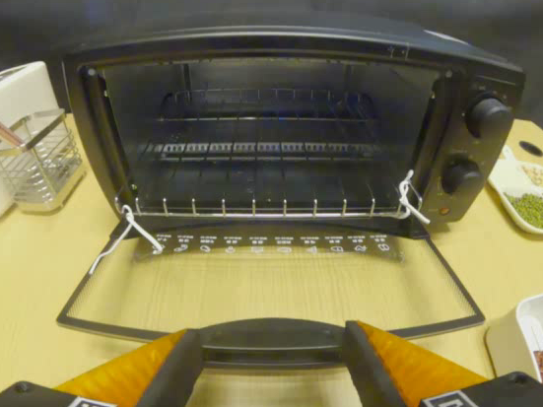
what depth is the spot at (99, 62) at about 16.2 cm
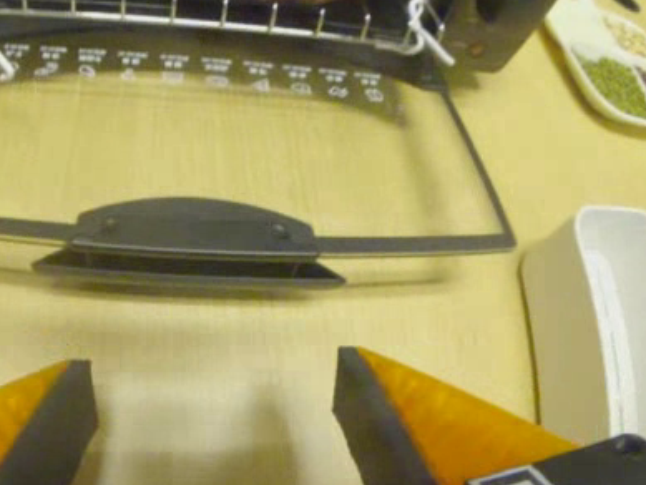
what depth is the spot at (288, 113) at about 27.2 cm
